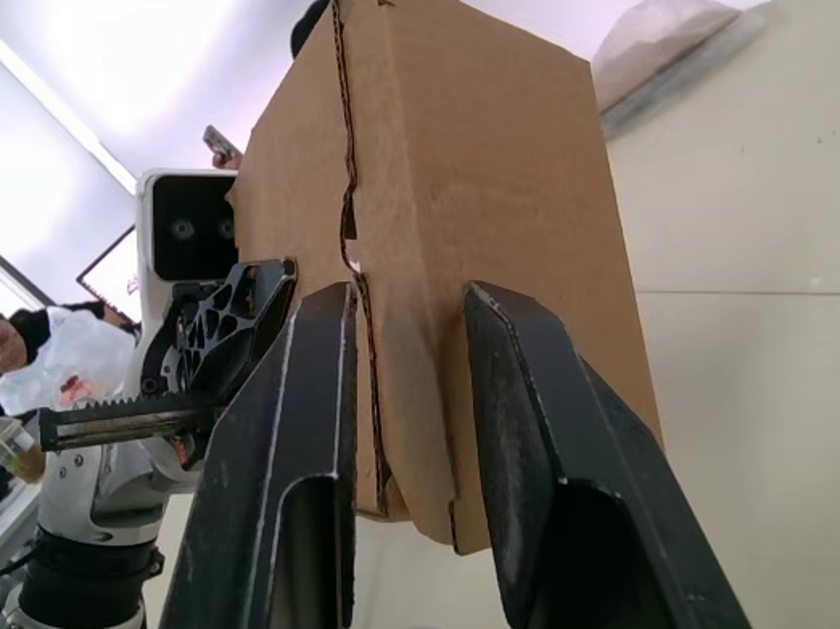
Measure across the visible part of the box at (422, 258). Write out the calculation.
Actual size ≈ 7.3 cm
Edge pixels: (297, 283), (620, 221)
Size in pixels = √((620 - 297)² + (283 - 221)²) = 329 px
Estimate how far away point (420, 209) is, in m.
0.104
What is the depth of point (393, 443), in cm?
10.4
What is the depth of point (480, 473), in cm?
9.5
